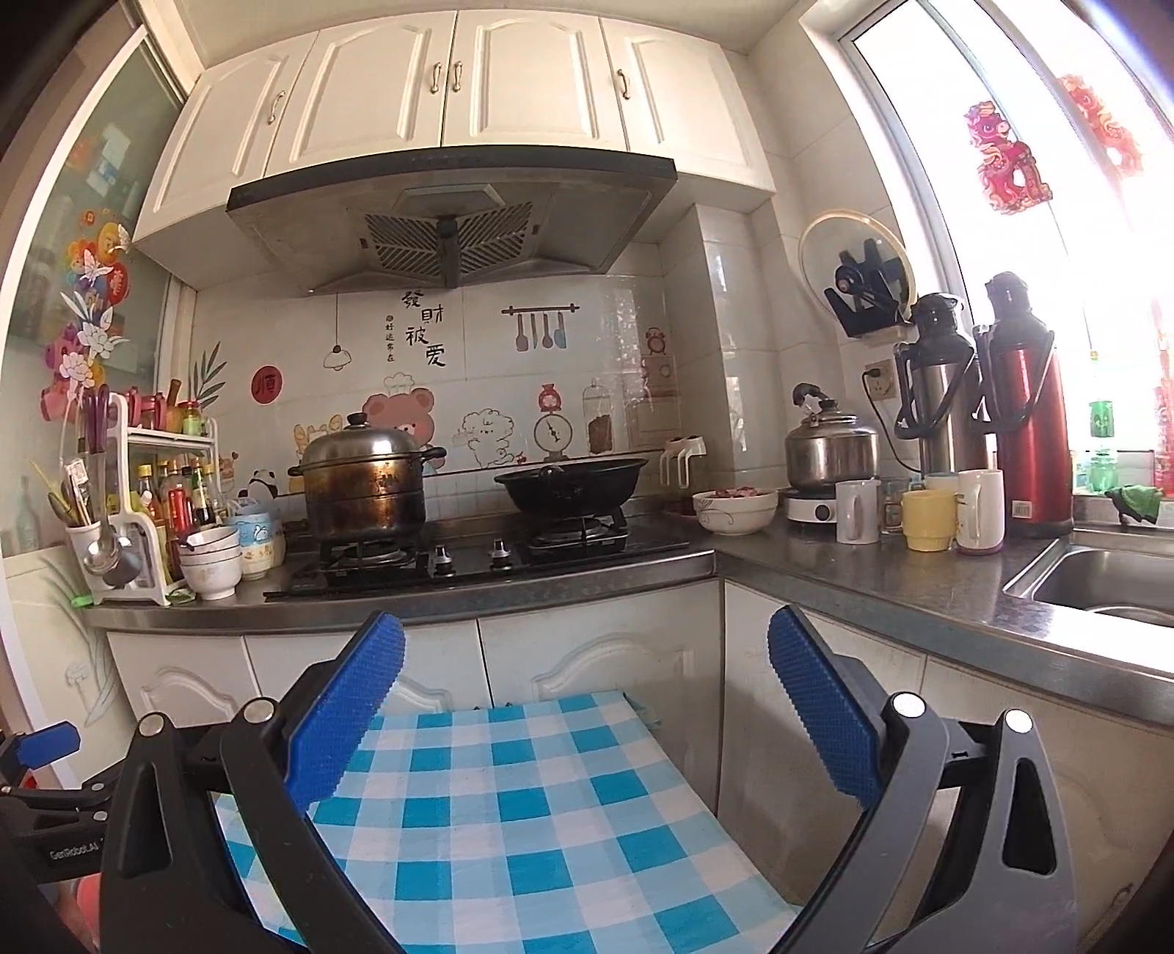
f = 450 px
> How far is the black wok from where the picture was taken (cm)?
Close to 84.6 cm.
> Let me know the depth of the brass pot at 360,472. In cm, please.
It's about 74.0 cm away.
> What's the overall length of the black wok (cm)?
Roughly 25.4 cm.
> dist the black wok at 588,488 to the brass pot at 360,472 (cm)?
Roughly 42.5 cm in a straight line.
